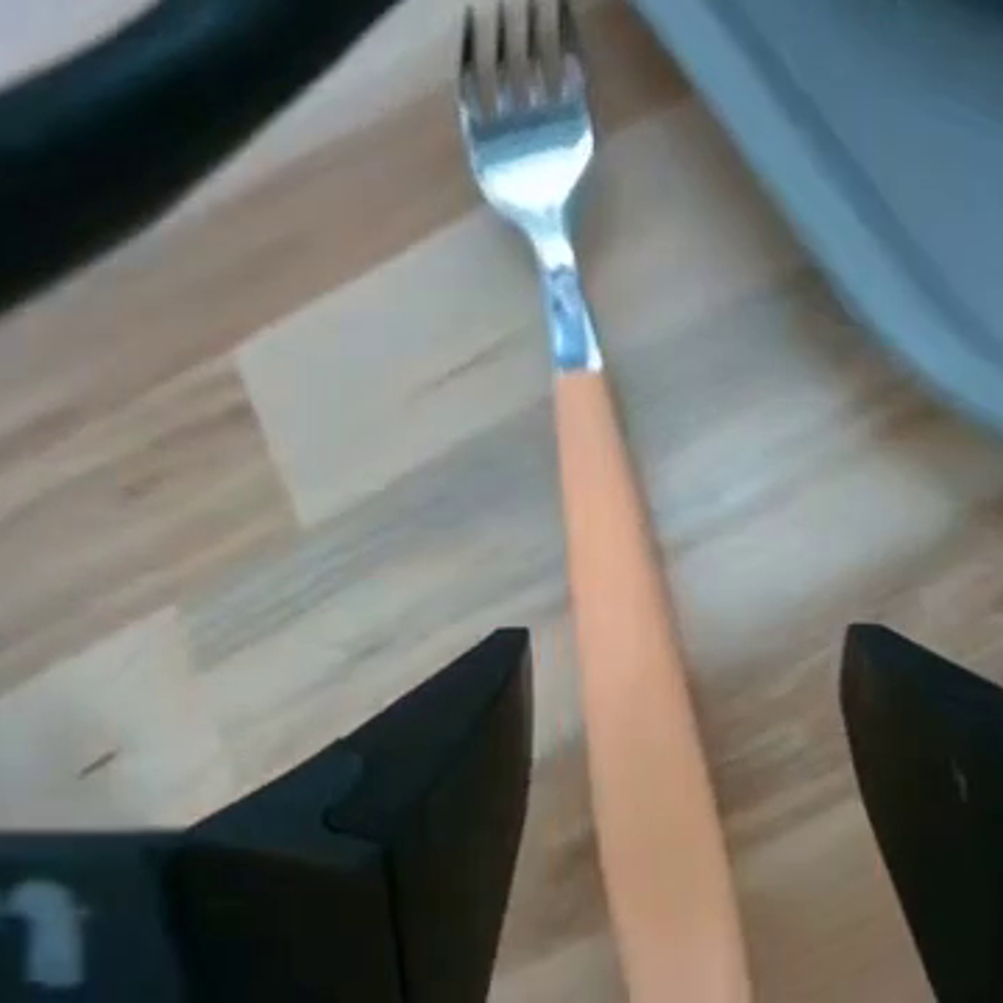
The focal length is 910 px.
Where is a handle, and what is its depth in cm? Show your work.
Location: (667, 867)
Edge pixels: (584, 699), (682, 682)
Span in pixels = sqrt((682 - 584)^2 + (699 - 682)^2) = 99 px
True span: about 1.6 cm
Depth = focal length * true span / span in pixels = 910 * 1.6 / 99 = 14.7 cm
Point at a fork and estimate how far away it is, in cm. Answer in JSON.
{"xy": [525, 84], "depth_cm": 18.4}
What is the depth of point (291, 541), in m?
0.17
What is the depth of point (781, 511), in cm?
16.0
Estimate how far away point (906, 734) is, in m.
0.09
